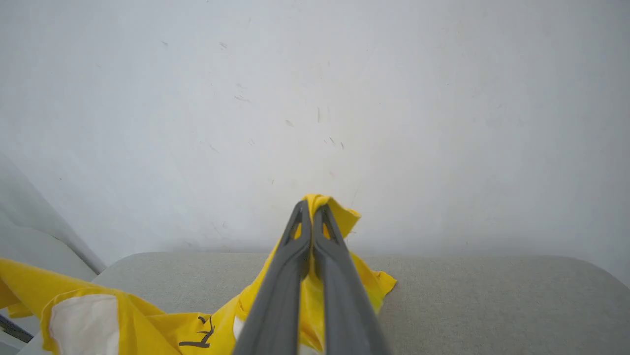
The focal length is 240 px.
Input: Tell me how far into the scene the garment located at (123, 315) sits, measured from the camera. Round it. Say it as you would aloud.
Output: Twenty-three centimetres
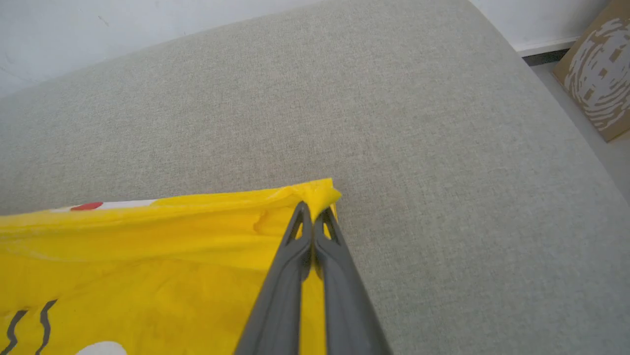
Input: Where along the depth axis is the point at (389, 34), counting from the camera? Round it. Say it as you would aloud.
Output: Twenty-seven centimetres
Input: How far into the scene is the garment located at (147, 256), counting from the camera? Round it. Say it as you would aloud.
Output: Nineteen centimetres
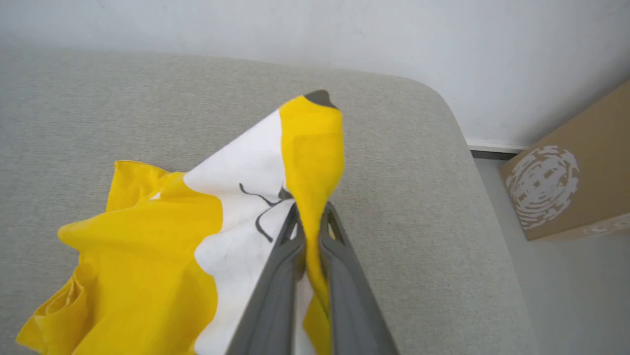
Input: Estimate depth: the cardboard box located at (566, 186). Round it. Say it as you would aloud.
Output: Fifty-six centimetres
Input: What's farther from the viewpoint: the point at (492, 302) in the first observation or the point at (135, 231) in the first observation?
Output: The point at (135, 231) in the first observation
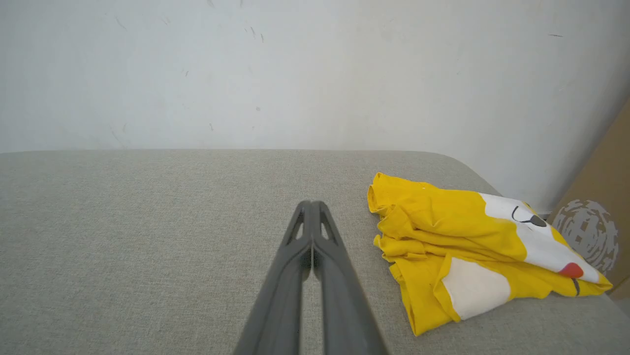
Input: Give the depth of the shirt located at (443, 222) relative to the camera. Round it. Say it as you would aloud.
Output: Twenty-three centimetres
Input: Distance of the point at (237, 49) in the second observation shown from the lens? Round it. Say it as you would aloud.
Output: Twenty-nine centimetres
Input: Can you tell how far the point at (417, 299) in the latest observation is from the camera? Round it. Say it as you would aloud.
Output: Twenty centimetres
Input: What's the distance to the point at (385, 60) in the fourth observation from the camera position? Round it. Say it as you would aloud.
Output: Fifty-three centimetres
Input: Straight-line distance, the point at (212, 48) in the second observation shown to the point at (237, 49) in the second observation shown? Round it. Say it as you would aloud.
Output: Four centimetres
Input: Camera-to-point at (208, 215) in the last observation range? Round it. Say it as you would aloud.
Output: Twenty-nine centimetres
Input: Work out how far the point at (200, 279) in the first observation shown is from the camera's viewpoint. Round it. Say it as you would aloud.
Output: Fifty centimetres
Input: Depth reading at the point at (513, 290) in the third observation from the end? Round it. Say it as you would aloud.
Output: Sixteen centimetres
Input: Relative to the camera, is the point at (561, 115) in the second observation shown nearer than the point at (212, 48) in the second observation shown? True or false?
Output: True
